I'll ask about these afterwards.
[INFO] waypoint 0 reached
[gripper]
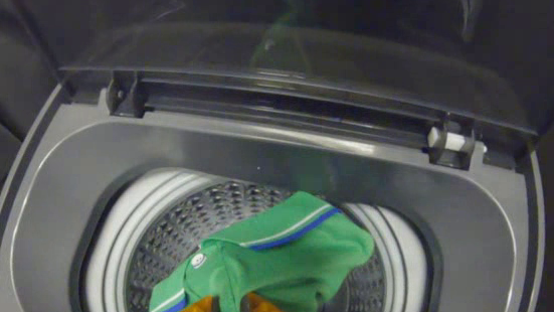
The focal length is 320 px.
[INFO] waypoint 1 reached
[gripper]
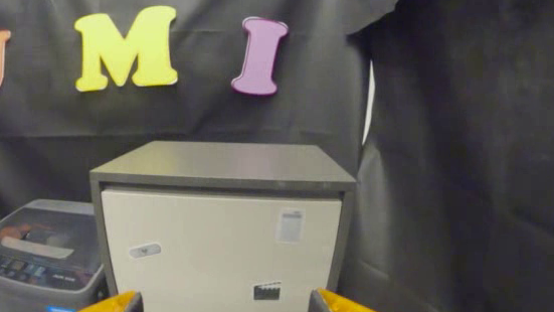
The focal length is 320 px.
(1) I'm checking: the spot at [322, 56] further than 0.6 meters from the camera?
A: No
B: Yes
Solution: B
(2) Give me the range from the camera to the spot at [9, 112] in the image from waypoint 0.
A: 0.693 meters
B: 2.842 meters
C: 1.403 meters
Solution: A
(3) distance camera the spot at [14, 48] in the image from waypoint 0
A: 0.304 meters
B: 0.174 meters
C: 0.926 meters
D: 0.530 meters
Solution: D
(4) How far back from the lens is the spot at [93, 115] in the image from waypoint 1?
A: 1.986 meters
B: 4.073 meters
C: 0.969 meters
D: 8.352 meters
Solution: C
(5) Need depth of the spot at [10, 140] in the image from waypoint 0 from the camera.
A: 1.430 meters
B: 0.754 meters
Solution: B
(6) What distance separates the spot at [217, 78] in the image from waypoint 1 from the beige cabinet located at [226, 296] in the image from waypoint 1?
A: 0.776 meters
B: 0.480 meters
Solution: A
